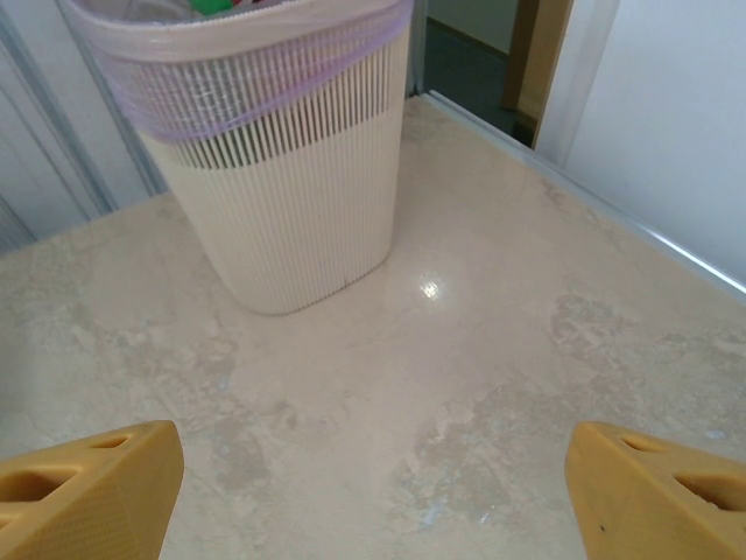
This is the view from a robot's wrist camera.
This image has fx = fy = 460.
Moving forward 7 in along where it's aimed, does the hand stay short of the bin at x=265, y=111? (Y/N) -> Y
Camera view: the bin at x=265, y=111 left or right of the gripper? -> Left for the bin at x=265, y=111.
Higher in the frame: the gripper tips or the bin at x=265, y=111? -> The bin at x=265, y=111 is higher in the frame.
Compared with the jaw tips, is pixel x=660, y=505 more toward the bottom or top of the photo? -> Pixel x=660, y=505 is closer to the bottom edge than the jaw tips.
